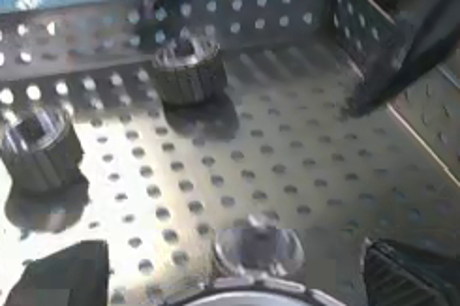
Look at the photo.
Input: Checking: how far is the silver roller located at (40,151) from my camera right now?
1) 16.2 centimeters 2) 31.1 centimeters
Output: 2
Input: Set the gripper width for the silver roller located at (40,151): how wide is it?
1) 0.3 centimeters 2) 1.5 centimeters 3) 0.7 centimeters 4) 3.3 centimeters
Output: 4
